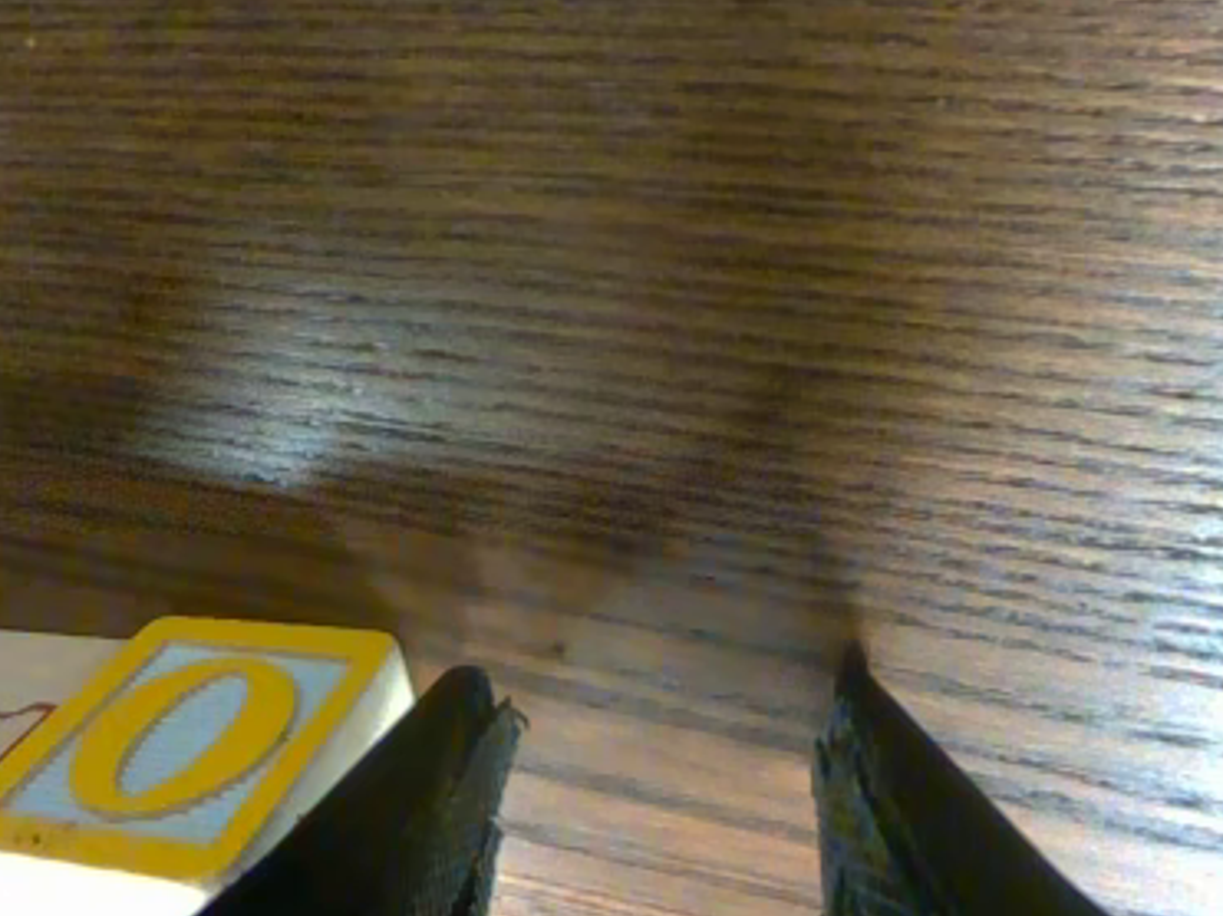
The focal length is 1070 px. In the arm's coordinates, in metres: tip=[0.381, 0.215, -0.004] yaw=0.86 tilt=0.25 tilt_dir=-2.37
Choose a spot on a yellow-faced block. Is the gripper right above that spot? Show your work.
Yellow-faced block: pixel (169, 775)
Where the gripper would land: (667, 679)
Gap right in the image ≈ -0.038 m
Gap up in the image ≈ -0.001 m
Image right, in the arm's axes = (cos(yaw), sin(yaw)) = (cos(0.86), sin(0.86)) = (0.652, 0.758)
Image up, in the arm's axes = (-sin(yaw), cos(yaw)) = (-0.758, 0.652)
Move = gap right * image right + gap up * image up = -0.038 * (0.652, 0.758) + (-0.001) * (-0.758, 0.652) = (-0.024, -0.029) m
New position = tip + move = (0.381, 0.215) + (-0.024, -0.029) = (0.357, 0.186) m
Distance to move = sqrt((-0.024)^2 + (-0.029)^2) = 0.038 m
Lined up (within 0.02 m)? 0.038 >= 0.02, so no
